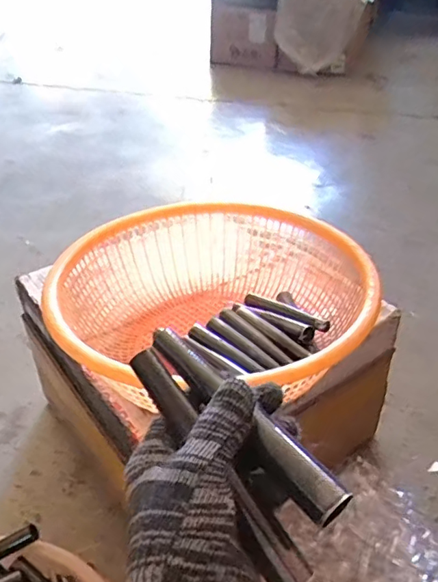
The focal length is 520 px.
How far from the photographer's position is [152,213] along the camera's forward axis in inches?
31.85

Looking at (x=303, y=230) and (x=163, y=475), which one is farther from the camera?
(x=303, y=230)

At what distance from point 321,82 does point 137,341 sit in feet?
7.189

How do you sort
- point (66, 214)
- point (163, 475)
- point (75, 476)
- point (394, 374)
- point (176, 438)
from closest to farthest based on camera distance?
point (163, 475) < point (176, 438) < point (75, 476) < point (394, 374) < point (66, 214)

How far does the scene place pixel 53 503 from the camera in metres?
0.861

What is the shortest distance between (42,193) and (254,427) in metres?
1.665

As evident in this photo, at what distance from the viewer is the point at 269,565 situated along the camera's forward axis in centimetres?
26.0

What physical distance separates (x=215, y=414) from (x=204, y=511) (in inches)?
1.95

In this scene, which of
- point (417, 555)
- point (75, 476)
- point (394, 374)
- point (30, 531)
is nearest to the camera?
point (30, 531)

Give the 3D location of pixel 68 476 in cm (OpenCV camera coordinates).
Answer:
(-26.2, 32.2, 90.3)

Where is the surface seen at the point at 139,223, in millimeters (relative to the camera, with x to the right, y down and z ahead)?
(-121, -103, 800)

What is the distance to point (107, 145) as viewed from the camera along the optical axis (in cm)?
208.2

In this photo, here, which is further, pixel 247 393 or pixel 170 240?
pixel 170 240

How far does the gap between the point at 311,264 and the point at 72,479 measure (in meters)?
0.548

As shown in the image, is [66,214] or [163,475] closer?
[163,475]

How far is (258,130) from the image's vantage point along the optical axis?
7.239 feet

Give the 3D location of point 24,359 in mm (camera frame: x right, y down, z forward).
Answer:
(-415, 147, 1118)

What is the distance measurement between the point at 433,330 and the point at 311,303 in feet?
1.791

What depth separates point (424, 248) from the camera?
1.503m

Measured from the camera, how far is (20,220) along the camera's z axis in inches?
64.01

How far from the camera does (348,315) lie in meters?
0.687

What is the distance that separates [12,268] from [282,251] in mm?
816

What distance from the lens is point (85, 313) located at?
73.1 centimetres
